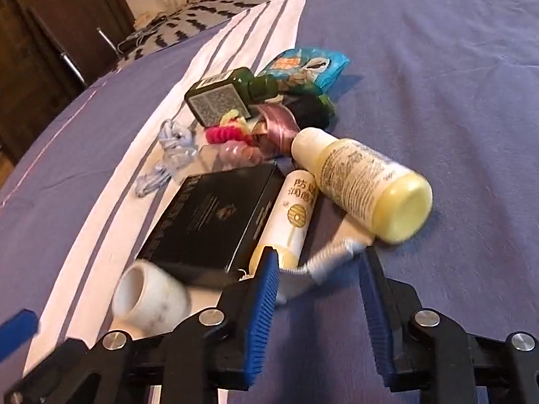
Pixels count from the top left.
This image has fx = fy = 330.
- If the arm picks up objects in order from the left of the image to the right, which does it grab first, the yellow bottle @ x=379, y=191 or the green bottle @ x=235, y=89?
(A) the green bottle
(B) the yellow bottle
- (A)
- Suppose a leash fixed at the camera lets a toy go as far as the green bottle @ x=235, y=89 at most. Could the toy get to the yellow bottle @ x=379, y=191?
(A) yes
(B) no
- (A)
- If something is placed just right of the yellow bottle @ x=379, y=191 in the picture, is it on the side of the yellow bottle @ x=379, y=191 that faces the green bottle @ x=235, y=89?
(A) no
(B) yes
- (A)
- If the photo is rotated 90 degrees clockwise, which ends up farther left: the yellow bottle @ x=379, y=191 or the green bottle @ x=235, y=89?
(A) the yellow bottle
(B) the green bottle
- (A)
- Looking from the bottom of the picture upward, is the green bottle @ x=235, y=89 seen earlier than the yellow bottle @ x=379, y=191?
(A) yes
(B) no
- (B)
